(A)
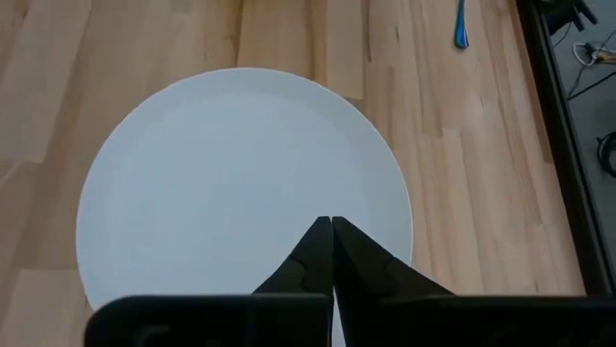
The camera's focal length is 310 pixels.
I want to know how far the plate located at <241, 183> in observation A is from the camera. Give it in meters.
Approximately 0.272 m
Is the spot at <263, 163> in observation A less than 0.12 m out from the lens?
No
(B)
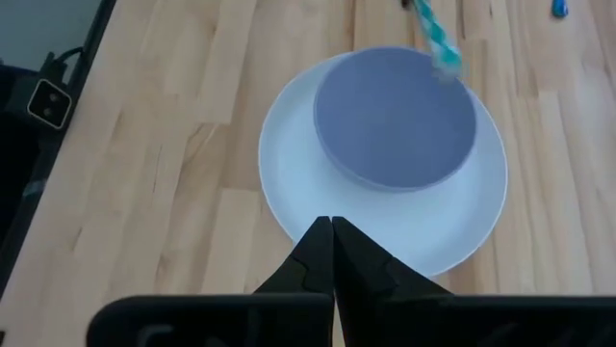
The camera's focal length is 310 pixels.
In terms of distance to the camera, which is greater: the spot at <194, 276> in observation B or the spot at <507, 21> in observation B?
The spot at <507, 21> in observation B
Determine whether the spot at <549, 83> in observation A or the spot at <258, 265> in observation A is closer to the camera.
The spot at <258, 265> in observation A
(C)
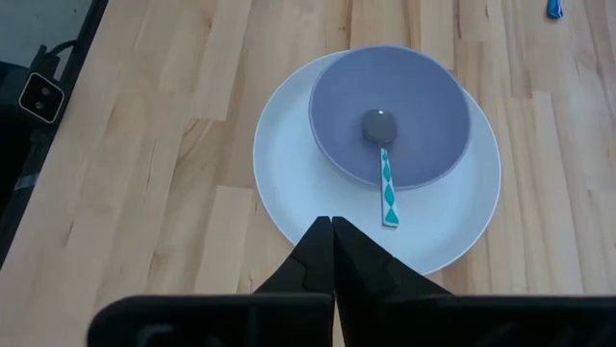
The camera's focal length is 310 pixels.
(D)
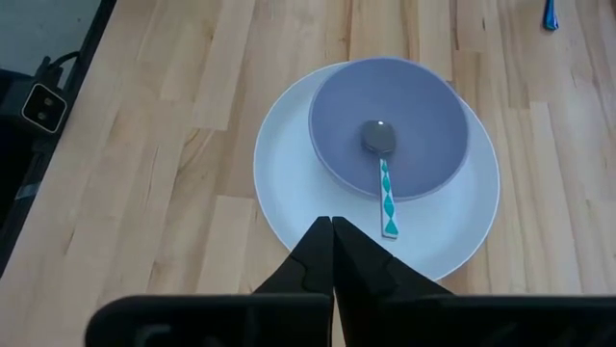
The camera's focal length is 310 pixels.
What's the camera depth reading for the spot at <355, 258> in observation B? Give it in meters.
Approximately 0.075 m
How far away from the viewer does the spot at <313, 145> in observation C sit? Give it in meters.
Approximately 0.355 m
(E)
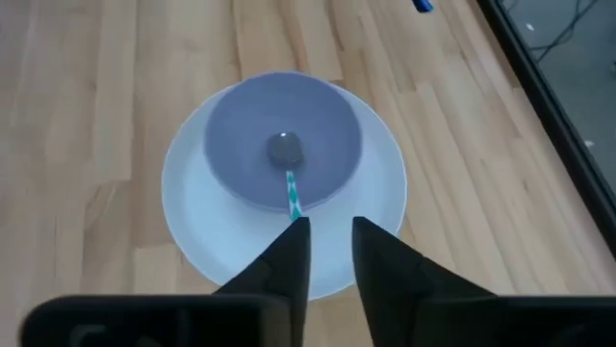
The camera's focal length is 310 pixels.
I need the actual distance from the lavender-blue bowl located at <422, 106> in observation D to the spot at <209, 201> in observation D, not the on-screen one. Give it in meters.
Approximately 0.250 m
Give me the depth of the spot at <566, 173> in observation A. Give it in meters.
Approximately 0.367 m
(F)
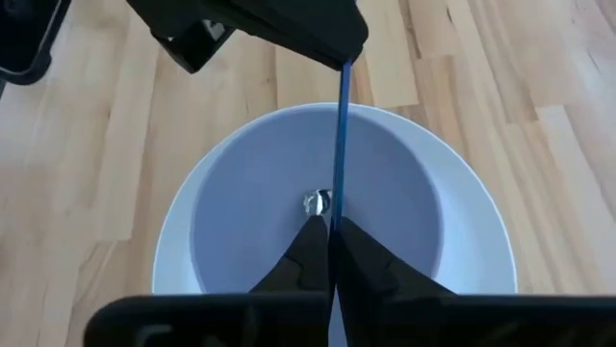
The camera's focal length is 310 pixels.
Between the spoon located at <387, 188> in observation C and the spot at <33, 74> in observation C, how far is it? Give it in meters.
Approximately 0.381 m
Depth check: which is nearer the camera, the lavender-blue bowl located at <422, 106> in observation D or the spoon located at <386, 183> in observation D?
The spoon
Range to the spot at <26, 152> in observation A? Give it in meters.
Approximately 0.242 m
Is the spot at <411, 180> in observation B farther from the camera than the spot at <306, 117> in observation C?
No
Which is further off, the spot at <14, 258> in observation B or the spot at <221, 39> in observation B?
The spot at <221, 39> in observation B
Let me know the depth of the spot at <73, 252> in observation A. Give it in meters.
Approximately 0.230 m
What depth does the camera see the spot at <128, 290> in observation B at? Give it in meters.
Approximately 0.312 m
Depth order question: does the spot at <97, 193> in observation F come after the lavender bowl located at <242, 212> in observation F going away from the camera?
Yes
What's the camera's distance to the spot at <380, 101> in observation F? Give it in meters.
Approximately 0.296 m
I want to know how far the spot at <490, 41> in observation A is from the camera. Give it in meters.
Approximately 0.419 m
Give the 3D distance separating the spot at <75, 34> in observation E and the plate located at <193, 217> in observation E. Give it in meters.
Approximately 0.322 m
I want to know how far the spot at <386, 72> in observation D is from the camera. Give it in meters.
Approximately 0.323 m
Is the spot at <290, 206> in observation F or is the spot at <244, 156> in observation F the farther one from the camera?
The spot at <290, 206> in observation F
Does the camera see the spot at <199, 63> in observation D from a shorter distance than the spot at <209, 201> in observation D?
No
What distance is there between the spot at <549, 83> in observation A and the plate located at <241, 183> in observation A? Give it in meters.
Approximately 0.405 m
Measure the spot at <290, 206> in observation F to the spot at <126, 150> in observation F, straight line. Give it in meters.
Approximately 0.191 m
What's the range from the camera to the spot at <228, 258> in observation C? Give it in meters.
Approximately 0.320 m
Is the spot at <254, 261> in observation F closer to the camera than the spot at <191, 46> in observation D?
Yes
